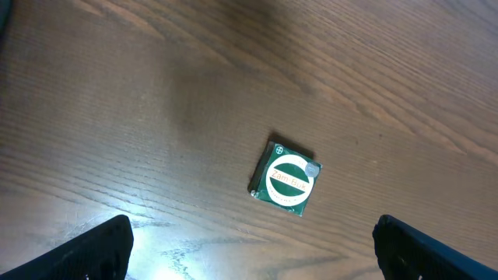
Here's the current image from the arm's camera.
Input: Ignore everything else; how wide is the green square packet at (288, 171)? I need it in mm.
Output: 65 millimeters, roughly.
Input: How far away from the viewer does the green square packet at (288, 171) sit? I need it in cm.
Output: Roughly 27.0 centimeters from the viewpoint.
